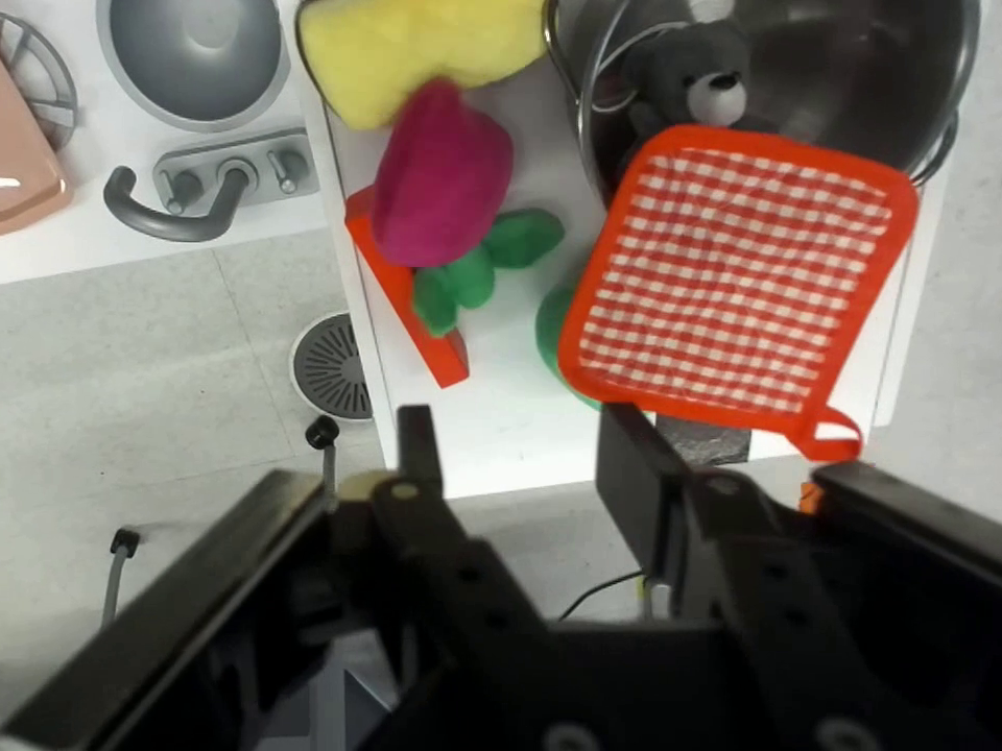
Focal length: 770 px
1. the move from the metal pot at pixel (862, 61) to the red checked potholder at pixel (755, 233) in camera left/right, up/down, forward/back?
Options: 40 mm right, 61 mm down, 6 mm back | 40 mm left, 61 mm down, 6 mm back | 40 mm left, 61 mm up, 6 mm back | 40 mm right, 61 mm up, 6 mm back
40 mm left, 61 mm down, 6 mm back
2. From what you can see, is the red checked potholder narrow enough to fit between fingers opened to 200 mm?
Options: Yes | No
Yes
